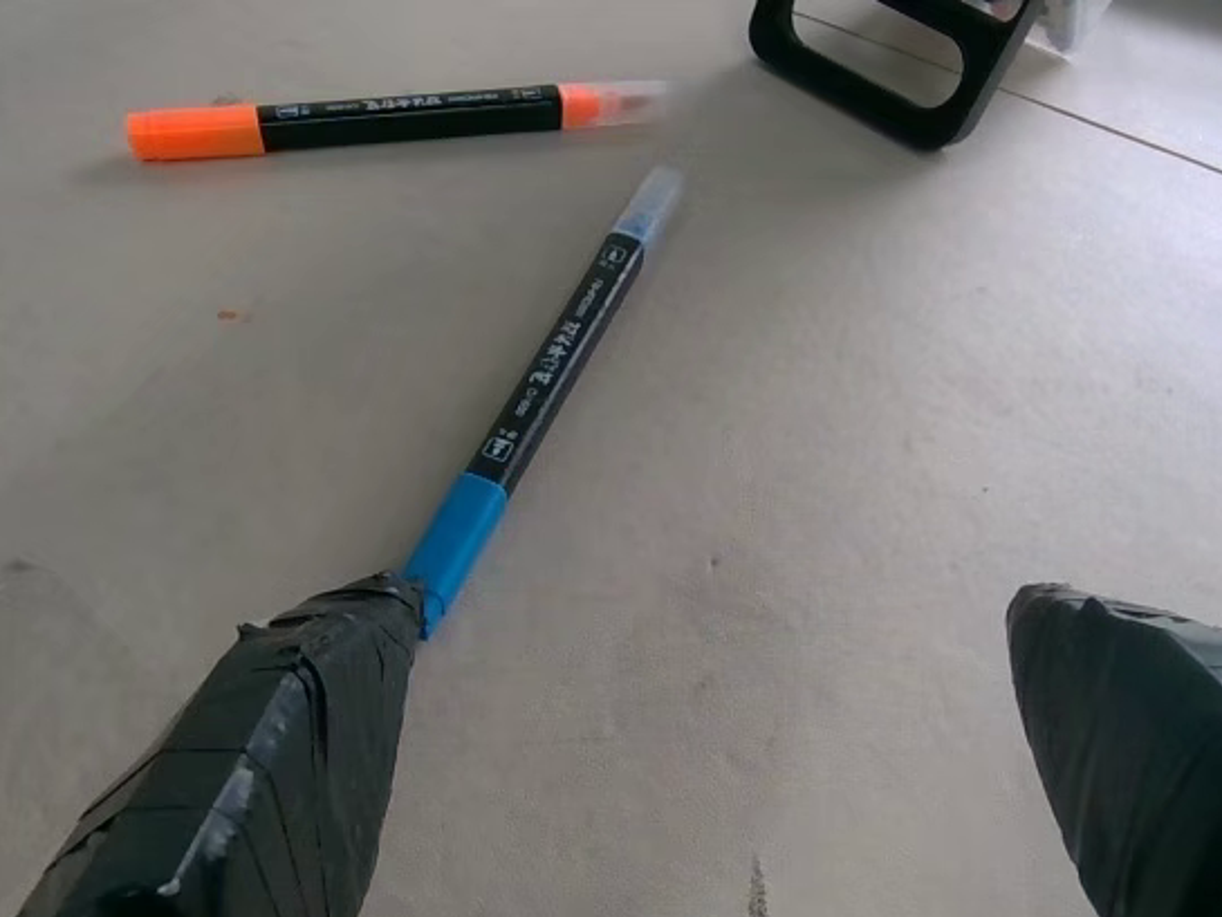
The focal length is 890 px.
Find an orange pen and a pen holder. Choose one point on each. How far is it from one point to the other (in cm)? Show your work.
Orange pen: at (214, 128), depth ≈ 22.9 cm
Pen holder: at (985, 39), depth ≈ 25.1 cm
Difference across the image ≈ 21.3 cm
Depth difference = 25.1 - 22.9 = 2.2 cm
Straight-line distance = √(difference across the image² + depth difference²) = √(21.3² + 2.2²) = 21.4 cm
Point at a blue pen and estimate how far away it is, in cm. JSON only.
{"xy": [467, 516], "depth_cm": 17.4}
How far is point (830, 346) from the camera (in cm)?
21.7
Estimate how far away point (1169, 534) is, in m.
0.193
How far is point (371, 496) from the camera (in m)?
0.180
